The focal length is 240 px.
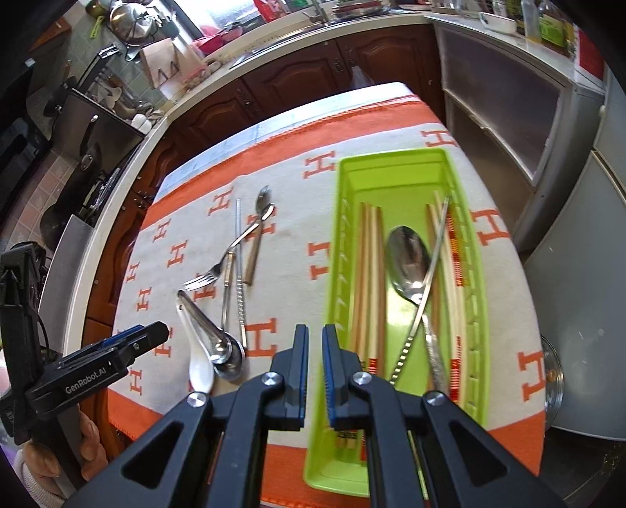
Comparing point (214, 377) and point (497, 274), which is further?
point (214, 377)

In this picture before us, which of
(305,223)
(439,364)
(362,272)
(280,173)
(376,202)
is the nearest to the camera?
(439,364)

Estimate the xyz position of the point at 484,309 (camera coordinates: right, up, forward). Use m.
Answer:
(0.111, -0.027, 0.125)

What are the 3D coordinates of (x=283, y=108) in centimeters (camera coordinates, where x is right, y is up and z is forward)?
(-11.6, 62.0, 76.8)

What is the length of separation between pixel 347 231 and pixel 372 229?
2.7cm

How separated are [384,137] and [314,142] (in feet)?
0.36

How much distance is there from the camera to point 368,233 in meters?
0.23

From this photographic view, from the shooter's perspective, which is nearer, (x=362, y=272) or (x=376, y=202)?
(x=362, y=272)

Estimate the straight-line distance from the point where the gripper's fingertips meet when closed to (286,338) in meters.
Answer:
0.10

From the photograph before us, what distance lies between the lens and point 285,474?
0.16 m

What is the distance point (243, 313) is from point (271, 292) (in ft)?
0.13

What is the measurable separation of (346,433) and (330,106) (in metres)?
0.50

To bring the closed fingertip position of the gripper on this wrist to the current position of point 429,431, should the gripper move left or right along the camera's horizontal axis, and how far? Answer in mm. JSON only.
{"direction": "right", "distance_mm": 34}

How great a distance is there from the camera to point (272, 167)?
0.35 metres

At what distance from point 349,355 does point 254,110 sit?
0.95m

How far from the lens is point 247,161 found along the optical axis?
0.38 m

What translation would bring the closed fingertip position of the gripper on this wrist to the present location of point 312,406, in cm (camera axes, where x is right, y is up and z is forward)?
(-0.2, -8.3, 5.4)

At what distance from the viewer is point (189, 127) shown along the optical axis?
0.77 m

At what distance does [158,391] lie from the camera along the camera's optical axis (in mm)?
252

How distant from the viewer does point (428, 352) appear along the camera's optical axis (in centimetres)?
16.3

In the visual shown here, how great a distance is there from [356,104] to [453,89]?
571mm

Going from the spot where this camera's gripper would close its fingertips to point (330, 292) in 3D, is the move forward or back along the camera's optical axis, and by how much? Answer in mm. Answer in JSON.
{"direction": "forward", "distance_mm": 44}

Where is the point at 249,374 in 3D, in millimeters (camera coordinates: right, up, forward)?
(-64, -106, 217)

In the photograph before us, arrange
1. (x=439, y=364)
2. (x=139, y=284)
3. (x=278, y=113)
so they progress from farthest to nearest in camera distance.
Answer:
(x=278, y=113)
(x=139, y=284)
(x=439, y=364)

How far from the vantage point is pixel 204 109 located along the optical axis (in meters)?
0.71

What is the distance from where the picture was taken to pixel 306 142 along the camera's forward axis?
1.131 feet

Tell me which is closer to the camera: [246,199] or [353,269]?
[353,269]
